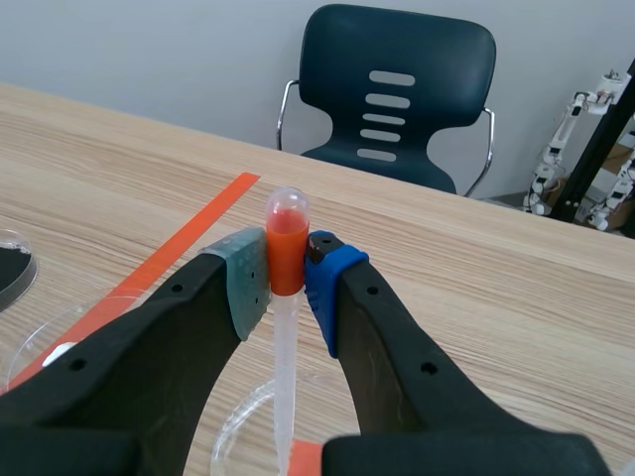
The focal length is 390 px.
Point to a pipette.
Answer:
(286, 212)
